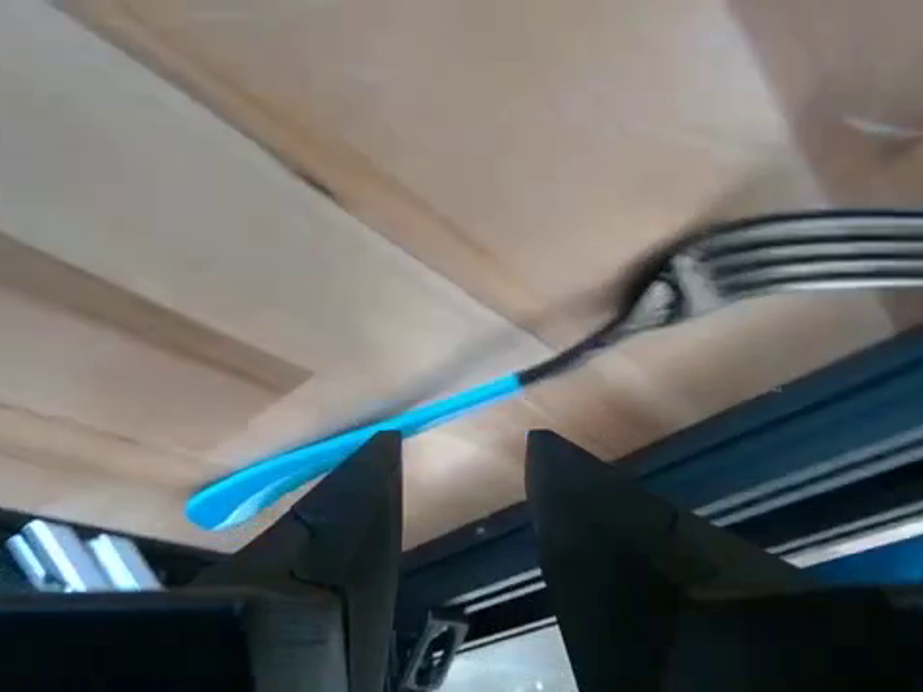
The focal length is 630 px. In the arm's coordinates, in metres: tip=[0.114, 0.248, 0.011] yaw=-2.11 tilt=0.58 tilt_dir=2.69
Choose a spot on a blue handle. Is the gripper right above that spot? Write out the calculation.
Blue handle: at (241, 493)
Spot straight below the gripper: (465, 387)
Error right in the image: about -0.049 m
Error up in the image: about -0.035 m
Image right, in the arm's axes = (cos(yaw), sin(yaw)) = (cos(-2.11), sin(-2.11)) = (-0.513, -0.858)
Image up, in the arm's axes = (-sin(yaw), cos(yaw)) = (0.858, -0.513)
Move = error right * image right + error up * image up = -0.049 * (-0.513, -0.858) + (-0.035) * (0.858, -0.513) = (-0.005, 0.060) m
Target = tip + move = (0.114, 0.248) + (-0.005, 0.060) = (0.109, 0.308) m
Length of the move = sqrt((-0.005)^2 + 0.060^2) = 0.060 m
Lined up (within 0.02 m)? 0.060 >= 0.02, so no
